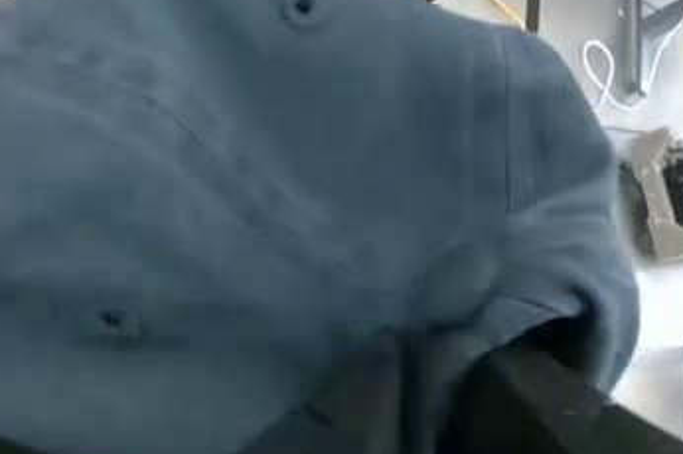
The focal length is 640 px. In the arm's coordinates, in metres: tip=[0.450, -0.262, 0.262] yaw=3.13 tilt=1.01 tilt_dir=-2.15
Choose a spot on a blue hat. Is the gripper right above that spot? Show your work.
Blue hat: at (216, 162)
Where the gripper would land: (427, 345)
Error right in the image ~ -0.034 m
Error up in the image ~ 0.032 m
Image right, in the arm's axes = (cos(yaw), sin(yaw)) = (cos(3.13), sin(3.13)) = (-1.000, 0.012)
Image up, in the arm's axes = (-sin(yaw), cos(yaw)) = (-0.012, -1.000)
Move = error right * image right + error up * image up = -0.034 * (-1.000, 0.012) + 0.032 * (-0.012, -1.000) = (0.034, -0.032) m
Target = tip + move = (0.450, -0.262) + (0.034, -0.032) = (0.484, -0.294) m
Length of the move = sqrt(0.034**2 + (-0.032)**2) = 0.047 m
Lined up (within 0.02 m)? 0.047 >= 0.02, so no
